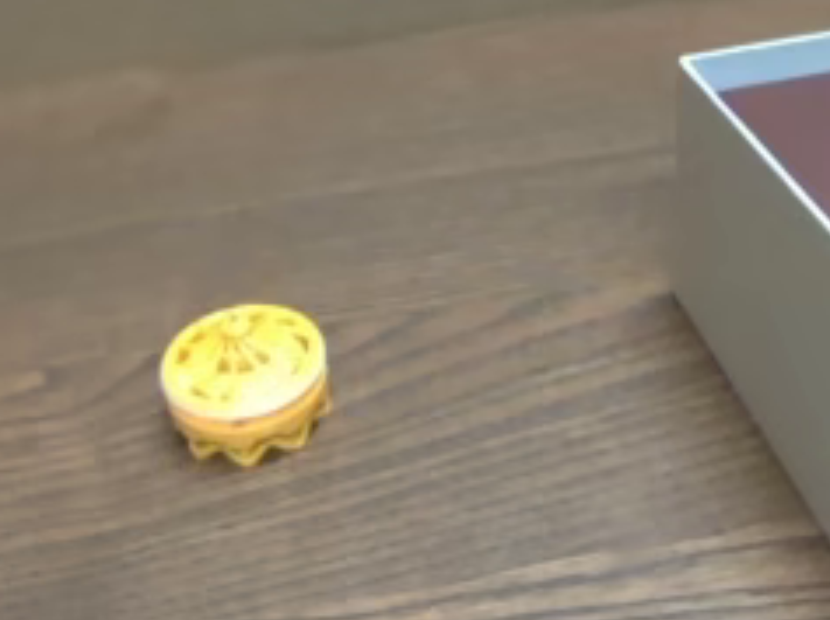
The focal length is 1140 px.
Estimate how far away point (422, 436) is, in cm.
34.8
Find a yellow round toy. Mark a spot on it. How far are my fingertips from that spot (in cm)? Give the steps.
Where the fingertips would meet: pixel (422, 557), depth ≈ 9.5 cm
Yellow round toy: pixel (246, 362), depth ≈ 34.8 cm
Ahead = object depth - fingertip depth = 34.8 - 9.5 = 25.3 cm
Right of the fingertips ≈ -5.6 cm
Down from the fingertips ≈ 3.0 cm
Straight-line distance = √(ahead² + right² + down²) = √(25.3² + (-5.6)² + 3.0²) = 26.1 cm
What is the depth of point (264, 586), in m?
0.30
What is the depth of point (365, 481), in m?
0.33
